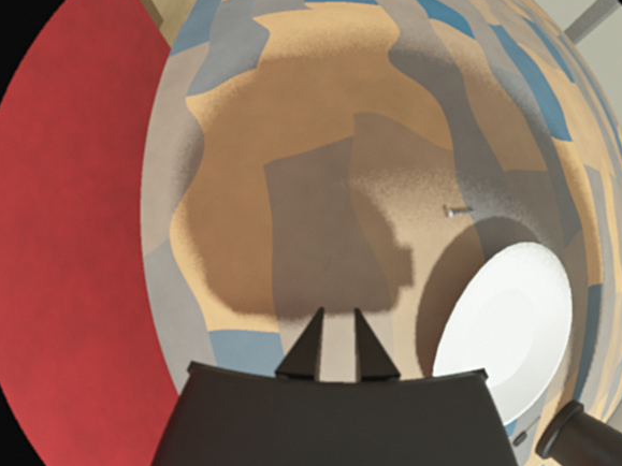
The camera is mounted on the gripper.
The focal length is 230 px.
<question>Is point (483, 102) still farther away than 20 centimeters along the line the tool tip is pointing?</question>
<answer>No</answer>
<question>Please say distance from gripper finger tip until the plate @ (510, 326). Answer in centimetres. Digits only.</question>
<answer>13</answer>
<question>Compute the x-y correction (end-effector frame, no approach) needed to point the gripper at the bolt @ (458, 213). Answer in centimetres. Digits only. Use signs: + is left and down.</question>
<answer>[-7, -4]</answer>
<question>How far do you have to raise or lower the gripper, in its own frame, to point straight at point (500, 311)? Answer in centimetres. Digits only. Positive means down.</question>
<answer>2</answer>
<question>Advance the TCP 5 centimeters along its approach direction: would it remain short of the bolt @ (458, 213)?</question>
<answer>No</answer>
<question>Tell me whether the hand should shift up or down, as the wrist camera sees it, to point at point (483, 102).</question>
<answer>up</answer>
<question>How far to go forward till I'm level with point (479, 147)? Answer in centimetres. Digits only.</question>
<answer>7</answer>
